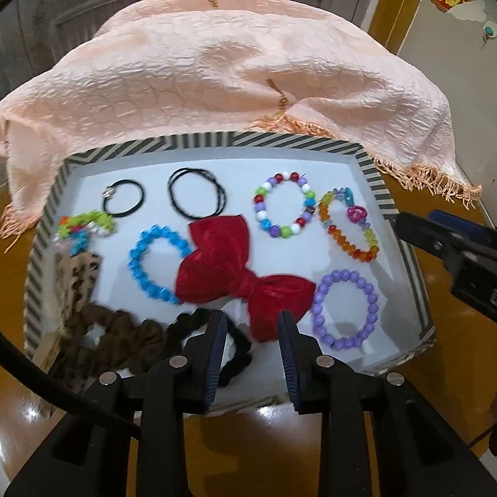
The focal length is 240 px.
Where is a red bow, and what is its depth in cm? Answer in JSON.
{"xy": [237, 275], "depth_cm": 16.7}
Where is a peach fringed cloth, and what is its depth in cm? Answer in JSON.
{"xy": [214, 77], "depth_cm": 20.1}
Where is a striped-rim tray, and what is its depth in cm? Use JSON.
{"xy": [372, 168], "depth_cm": 21.9}
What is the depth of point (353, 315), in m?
0.187
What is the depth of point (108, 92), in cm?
17.4
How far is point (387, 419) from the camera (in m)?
0.051
